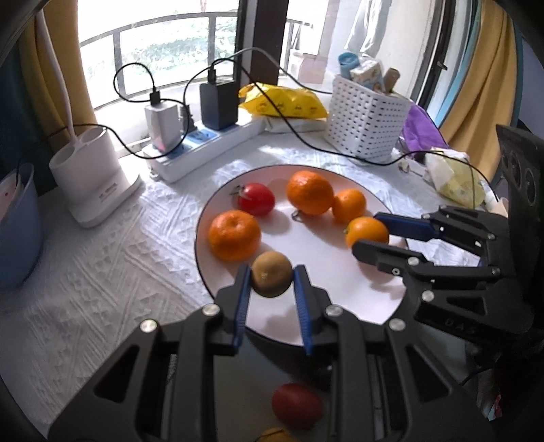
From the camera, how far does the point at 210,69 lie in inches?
8.17

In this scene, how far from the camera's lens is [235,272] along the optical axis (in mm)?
152

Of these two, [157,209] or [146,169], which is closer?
[157,209]

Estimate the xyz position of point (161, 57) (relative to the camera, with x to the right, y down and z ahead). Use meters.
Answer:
(-0.903, -1.341, 1.150)

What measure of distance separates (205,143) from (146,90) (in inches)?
64.79

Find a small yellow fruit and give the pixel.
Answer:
(275, 436)

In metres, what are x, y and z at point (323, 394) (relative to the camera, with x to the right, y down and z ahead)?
(0.036, 0.119, 0.102)

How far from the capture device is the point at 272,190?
0.209 meters

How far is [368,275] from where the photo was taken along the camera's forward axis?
15.9 centimetres

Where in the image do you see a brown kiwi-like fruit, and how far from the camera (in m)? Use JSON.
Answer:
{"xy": [272, 279], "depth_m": 0.112}

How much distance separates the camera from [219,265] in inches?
5.82

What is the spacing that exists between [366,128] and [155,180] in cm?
28.1

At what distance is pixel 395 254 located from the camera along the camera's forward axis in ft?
0.391

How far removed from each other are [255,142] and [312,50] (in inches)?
78.84

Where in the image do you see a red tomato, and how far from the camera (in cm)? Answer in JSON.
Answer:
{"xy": [256, 199], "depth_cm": 18.0}

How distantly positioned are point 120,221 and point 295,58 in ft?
6.891

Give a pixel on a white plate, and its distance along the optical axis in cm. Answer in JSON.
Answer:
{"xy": [326, 252], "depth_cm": 17.4}

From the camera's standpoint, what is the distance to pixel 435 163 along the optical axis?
263 millimetres

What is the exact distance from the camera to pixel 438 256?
0.613 feet

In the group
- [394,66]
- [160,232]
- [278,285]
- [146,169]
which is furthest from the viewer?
[394,66]

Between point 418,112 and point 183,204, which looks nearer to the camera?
point 183,204

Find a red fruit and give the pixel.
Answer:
(296, 405)
